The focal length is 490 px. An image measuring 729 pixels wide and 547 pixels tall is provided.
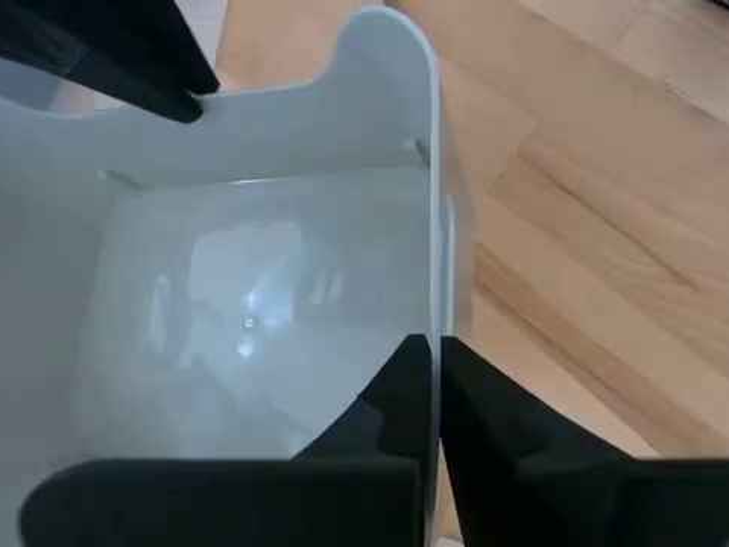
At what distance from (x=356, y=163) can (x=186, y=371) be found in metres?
0.11

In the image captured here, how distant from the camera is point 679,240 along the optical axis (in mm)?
226

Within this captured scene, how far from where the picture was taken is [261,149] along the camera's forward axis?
192mm

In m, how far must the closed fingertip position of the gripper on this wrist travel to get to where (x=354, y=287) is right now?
0.08

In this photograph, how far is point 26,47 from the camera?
140 mm

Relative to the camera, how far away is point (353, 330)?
18.5 centimetres

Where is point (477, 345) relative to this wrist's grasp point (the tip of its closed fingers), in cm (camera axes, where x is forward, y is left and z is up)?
(15.7, -4.6, -1.9)

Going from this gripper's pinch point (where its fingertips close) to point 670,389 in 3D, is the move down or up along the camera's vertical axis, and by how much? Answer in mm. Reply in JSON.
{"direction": "down", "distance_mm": 35}

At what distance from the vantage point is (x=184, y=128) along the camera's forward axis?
0.599 feet

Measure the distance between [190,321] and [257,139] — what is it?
0.261 ft

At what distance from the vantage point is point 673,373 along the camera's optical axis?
0.22 m

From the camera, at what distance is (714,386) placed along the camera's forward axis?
0.21m

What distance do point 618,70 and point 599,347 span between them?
0.14 meters

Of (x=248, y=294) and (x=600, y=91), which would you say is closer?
(x=248, y=294)

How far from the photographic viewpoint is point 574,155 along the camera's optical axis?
0.25 metres

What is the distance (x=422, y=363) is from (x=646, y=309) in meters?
0.19

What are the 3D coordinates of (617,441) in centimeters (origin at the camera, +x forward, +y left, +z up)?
(23.0, -12.3, -8.1)

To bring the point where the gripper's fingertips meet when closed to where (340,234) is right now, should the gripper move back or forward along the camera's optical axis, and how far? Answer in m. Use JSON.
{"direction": "forward", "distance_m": 0.086}

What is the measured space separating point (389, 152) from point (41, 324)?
15.4 cm

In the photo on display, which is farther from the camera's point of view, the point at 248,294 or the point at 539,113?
the point at 539,113

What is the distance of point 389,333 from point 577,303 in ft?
0.39

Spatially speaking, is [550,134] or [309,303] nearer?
[309,303]

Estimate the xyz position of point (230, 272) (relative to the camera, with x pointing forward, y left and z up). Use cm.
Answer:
(20.5, 5.5, 0.0)

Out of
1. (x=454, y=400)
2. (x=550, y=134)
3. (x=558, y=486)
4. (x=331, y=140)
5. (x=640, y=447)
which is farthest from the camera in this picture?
(x=550, y=134)

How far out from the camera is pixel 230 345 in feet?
0.65

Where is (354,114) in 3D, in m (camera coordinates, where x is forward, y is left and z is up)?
(0.170, 0.003, 0.055)

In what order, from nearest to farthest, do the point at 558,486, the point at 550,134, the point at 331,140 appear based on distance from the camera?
the point at 558,486
the point at 331,140
the point at 550,134
